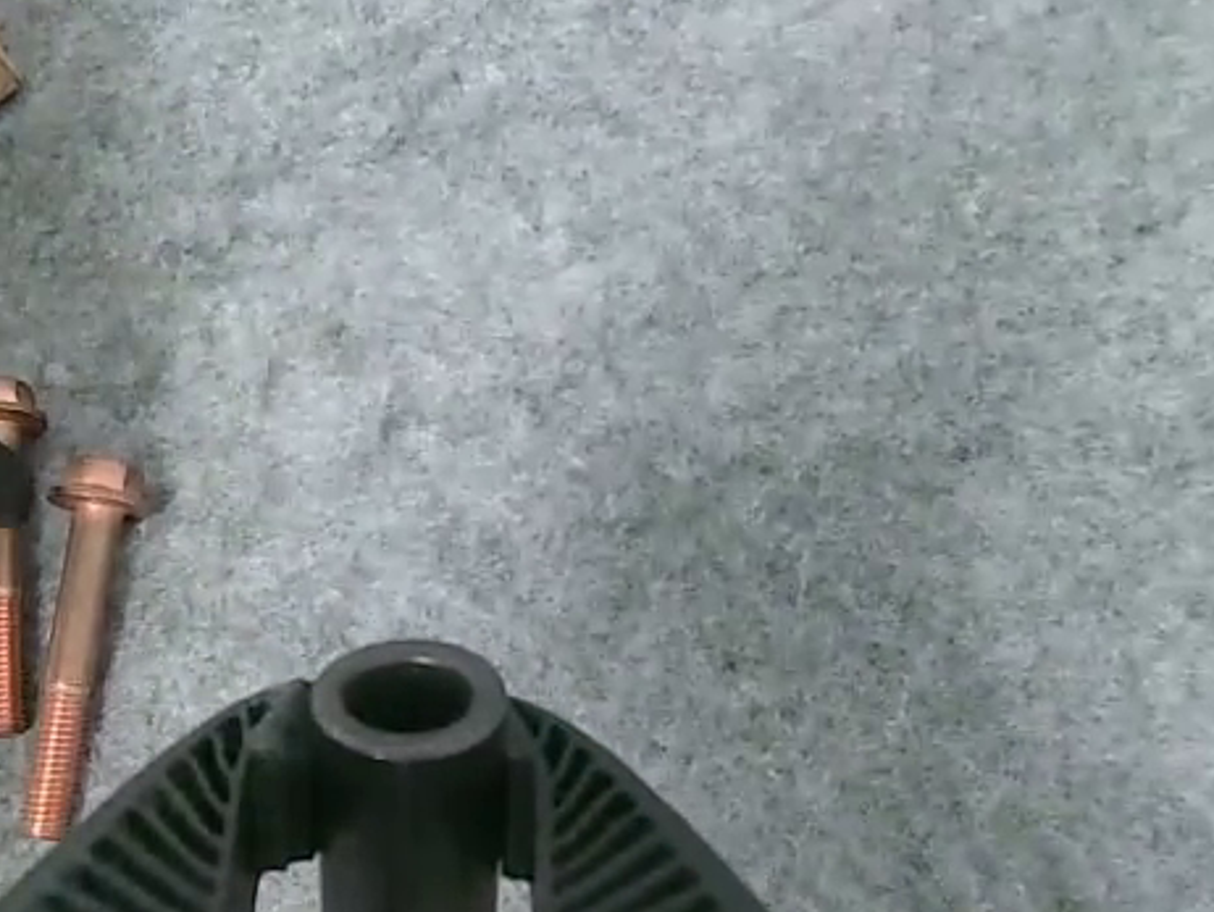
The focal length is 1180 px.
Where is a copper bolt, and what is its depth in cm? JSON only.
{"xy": [101, 490], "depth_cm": 23.7}
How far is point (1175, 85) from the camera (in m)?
0.231
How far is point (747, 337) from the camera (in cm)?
23.3
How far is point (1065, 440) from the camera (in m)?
0.215
